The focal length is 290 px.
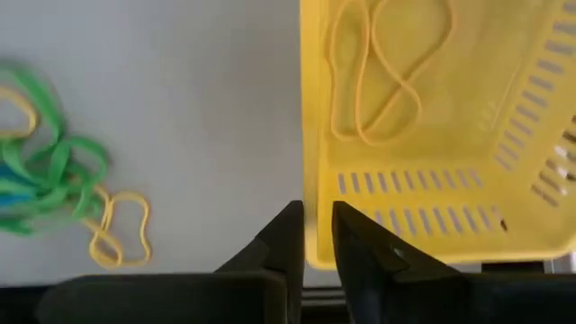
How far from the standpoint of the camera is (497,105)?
0.145 meters

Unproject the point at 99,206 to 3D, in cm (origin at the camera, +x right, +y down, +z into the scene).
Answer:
(-11.2, 2.4, 16.9)

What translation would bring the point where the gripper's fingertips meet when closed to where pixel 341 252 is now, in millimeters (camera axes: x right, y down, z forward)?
(5, 8, -21)

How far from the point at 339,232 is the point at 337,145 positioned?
0.070 m

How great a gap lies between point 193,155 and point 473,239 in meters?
0.141

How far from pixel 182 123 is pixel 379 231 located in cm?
11.0

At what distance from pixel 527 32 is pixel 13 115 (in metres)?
0.241

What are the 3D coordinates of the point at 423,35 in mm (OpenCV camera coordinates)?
(58, -56, 126)

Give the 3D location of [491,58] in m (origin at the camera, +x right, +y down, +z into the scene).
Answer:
(0.092, -0.049, 0.132)

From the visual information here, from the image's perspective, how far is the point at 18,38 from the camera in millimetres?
120

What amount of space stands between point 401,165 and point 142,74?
0.136 m

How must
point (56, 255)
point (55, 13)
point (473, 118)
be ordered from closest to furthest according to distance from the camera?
point (55, 13)
point (473, 118)
point (56, 255)

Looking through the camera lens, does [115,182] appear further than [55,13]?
Yes

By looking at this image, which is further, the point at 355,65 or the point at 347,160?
the point at 347,160

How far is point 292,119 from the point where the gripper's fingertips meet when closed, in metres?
0.057

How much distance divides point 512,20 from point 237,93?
0.409ft

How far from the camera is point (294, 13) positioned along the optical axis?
11.9 cm

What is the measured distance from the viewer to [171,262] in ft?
0.680

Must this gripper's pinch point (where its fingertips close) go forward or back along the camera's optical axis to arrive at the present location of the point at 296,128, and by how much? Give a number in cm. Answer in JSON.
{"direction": "forward", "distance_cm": 4.1}

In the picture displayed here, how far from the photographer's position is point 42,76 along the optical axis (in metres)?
0.129

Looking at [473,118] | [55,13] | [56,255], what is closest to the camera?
[55,13]

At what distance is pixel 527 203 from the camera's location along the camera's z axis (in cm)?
13.6

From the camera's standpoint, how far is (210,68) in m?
0.130

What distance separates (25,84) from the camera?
130mm

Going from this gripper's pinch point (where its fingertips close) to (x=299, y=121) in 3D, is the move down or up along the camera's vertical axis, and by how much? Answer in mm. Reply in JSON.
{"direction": "up", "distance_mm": 41}

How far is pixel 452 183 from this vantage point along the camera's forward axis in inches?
5.92

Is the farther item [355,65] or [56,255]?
[56,255]
